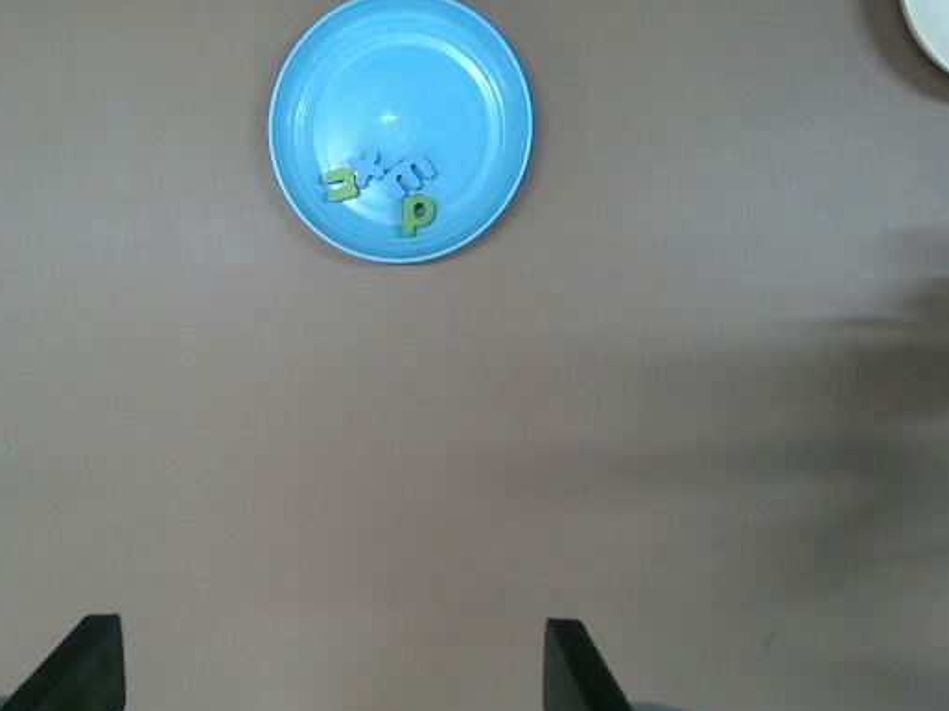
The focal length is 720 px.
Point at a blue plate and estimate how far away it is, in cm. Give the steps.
Position in the image: (402, 104)
Opposite edges: (269, 127), (531, 127)
Size in the image = 531 - 269 = 262 px
Real size ~ 19.8 cm
Depth = focal length * real size / size in the image = 720 * 19.8 / 262 = 54.4 cm
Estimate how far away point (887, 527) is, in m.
0.587
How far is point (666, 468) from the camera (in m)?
0.591
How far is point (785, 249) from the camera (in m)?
0.558
